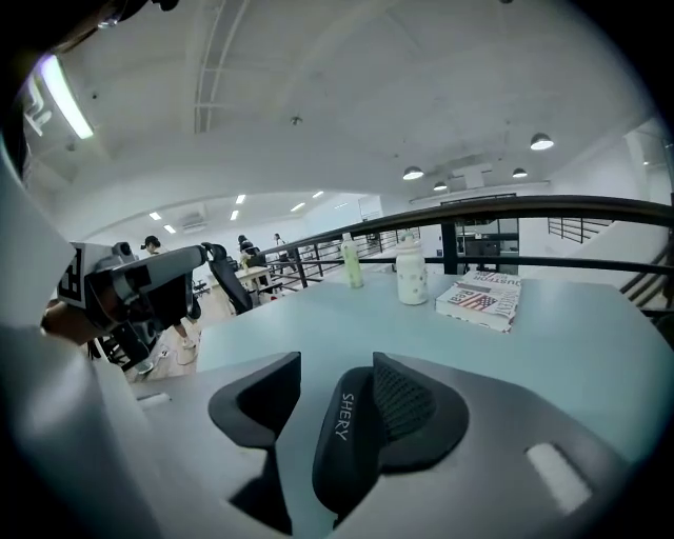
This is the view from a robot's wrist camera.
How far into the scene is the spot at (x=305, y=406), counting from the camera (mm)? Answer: 190 millimeters
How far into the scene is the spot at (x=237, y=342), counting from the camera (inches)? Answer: 15.5 inches
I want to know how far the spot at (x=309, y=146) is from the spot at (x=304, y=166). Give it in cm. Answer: 48.9 centimeters
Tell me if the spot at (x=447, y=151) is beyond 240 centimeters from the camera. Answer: yes
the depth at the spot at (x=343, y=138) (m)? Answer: 3.257 meters
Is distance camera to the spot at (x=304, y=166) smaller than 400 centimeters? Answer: yes
